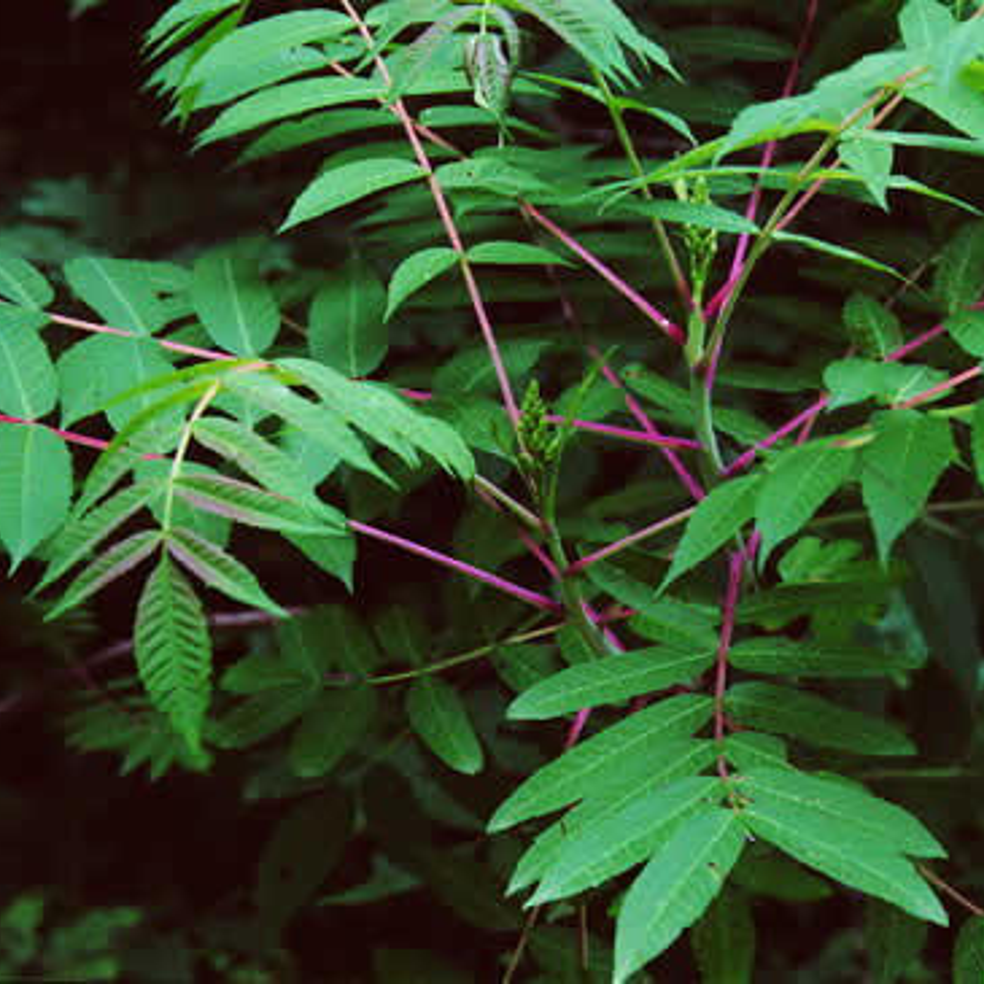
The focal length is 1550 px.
[request] Tell me how long the green flower bud cluster @ x=696, y=235 is, end to end. In meters, please.
[reply] Probably 0.04 metres.
[request] What's the distance to the green flower bud cluster @ x=696, y=235 from the camera position in meters?
[reply] Somewhere near 0.51 metres.
[request] Checking: how far is the green leaflet @ x=599, y=758 from my camera right now in meters?
[reply] It's 0.47 metres away.
